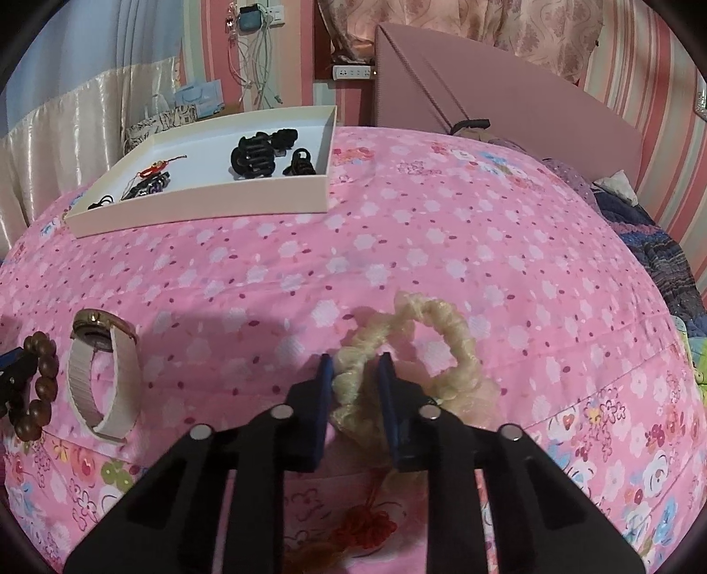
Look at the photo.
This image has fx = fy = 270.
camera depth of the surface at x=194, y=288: 6.2 in
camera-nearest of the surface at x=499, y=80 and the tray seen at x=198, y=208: the tray seen at x=198, y=208
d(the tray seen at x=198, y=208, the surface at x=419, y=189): 7.8 in
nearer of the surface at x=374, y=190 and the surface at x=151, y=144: the surface at x=374, y=190
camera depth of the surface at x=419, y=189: 9.1 in
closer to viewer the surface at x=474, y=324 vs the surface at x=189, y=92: the surface at x=474, y=324
